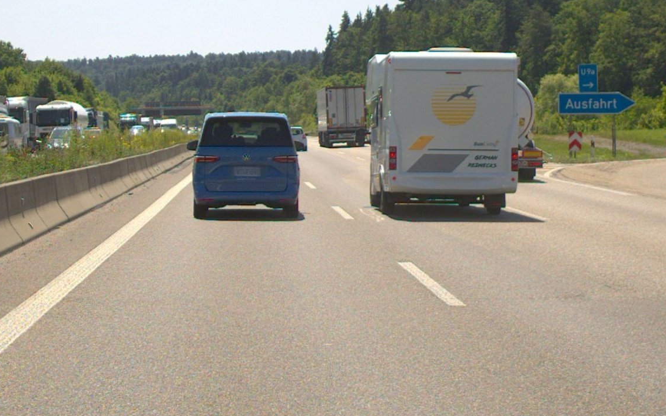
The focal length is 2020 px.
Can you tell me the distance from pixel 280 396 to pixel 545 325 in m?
4.78

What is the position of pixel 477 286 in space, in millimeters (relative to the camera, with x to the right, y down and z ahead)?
(1433, 774, 20048)

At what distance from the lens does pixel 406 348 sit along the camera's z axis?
46.9 ft

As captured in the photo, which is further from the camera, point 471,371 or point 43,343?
point 43,343

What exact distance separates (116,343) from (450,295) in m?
5.11

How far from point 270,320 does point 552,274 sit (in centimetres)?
641

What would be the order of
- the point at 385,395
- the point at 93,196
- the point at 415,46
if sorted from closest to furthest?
the point at 385,395, the point at 415,46, the point at 93,196

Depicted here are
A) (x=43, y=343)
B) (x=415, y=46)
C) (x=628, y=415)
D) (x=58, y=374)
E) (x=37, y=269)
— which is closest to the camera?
(x=628, y=415)

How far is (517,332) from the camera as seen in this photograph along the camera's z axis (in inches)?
608

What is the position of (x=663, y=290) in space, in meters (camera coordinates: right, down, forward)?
(3.22, 0.79, 19.81)

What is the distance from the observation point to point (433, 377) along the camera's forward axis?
12649 millimetres

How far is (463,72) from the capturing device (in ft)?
113

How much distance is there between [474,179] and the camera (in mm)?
34346

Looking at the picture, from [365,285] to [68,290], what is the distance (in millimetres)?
2990

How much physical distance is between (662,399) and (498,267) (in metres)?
11.0

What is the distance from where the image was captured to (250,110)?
3428 centimetres

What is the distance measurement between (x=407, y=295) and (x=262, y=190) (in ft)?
49.5

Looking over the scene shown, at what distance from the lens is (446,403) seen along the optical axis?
1134 centimetres

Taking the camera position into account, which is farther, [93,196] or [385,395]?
[93,196]

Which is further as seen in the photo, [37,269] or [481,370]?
[37,269]

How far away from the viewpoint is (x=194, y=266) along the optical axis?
73.0 feet

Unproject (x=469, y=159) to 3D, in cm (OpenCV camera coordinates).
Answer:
(233, -82, 3449)

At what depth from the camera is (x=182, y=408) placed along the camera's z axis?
36.8 feet
